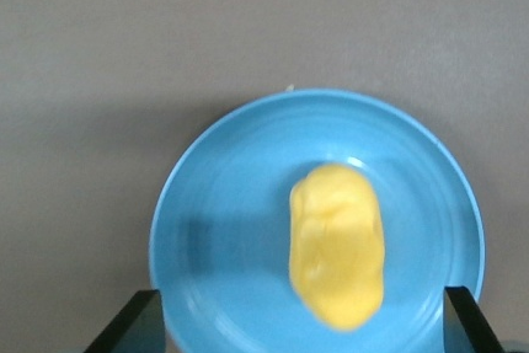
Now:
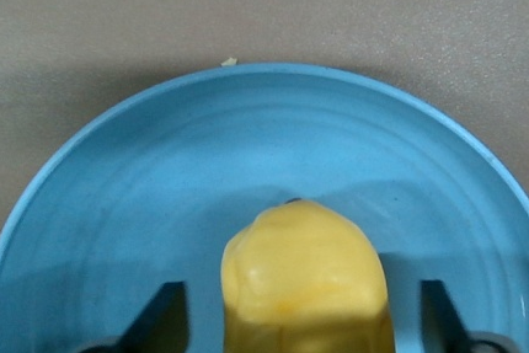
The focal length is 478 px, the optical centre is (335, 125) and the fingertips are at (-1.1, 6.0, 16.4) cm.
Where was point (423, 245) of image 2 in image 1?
[402, 197]
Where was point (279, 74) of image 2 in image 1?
[319, 96]
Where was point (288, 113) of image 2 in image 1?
[324, 119]
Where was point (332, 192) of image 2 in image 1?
[349, 164]
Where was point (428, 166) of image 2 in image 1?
[405, 150]
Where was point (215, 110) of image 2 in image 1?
[283, 117]
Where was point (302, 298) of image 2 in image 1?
[336, 208]
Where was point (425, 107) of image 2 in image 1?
[401, 115]
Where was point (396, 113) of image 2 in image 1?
[386, 118]
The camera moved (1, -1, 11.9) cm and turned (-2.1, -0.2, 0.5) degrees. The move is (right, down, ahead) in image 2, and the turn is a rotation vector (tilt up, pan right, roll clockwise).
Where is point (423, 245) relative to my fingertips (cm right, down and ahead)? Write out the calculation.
Same point in image 1: (402, 197)
Lens distortion: small
Without the rotation = (402, 197) rotated by (2.1, 0.2, -0.5) degrees = (404, 179)
Parallax in y = 179 - 245 = -66 px
Pixels from centre = 179 - 125 = 54 px
Depth = (focal length * move down - pixels from centre * move ahead) / parallax = (478 * (-1) - 54 * 11.9) / (-66) = (-478 - 642.6) / (-66) = -1120.6 / (-66) = 17.0 cm
Right of the camera = (x - centre x) * depth / focal length = (423 - 335) * 17.0 / 478 = 3.1 cm
Down from the camera = (y - centre y) * depth / focal length = (245 - 125) * 17.0 / 478 = 4.3 cm
From the fingertips = (right, down, depth) - fingertips = (3.1, 4.3, 17.0) - (-1.1, 6.0, 16.4) = (4.2, -1.7, 0.6) cm
Between the fingers? maybe
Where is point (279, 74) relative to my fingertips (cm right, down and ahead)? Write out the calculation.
Same point in image 1: (319, 96)
Lens distortion: small
Without the rotation = (319, 96) rotated by (2.1, 0.2, -0.5) degrees = (320, 79)
Parallax in x = 320 - 279 = 41 px
Pixels from centre = 320 - 335 = -15 px
Depth = (focal length * move right - pixels from centre * move ahead) / parallax = (478 * 1 - (-15) * 11.9) / 41 = (478 - (-178.5)) / 41 = 656.5 / 41 = 16.0 cm
Right of the camera = (x - centre x) * depth / focal length = (279 - 335) * 16.0 / 478 = -1.9 cm
Down from the camera = (y - centre y) * depth / focal length = (74 - 125) * 16.0 / 478 = -1.7 cm
From the fingertips = (right, down, depth) - fingertips = (-1.9, -1.7, 16.0) - (-1.1, 6.0, 16.4) = (-0.8, -7.7, -0.4) cm
Between the fingers? no
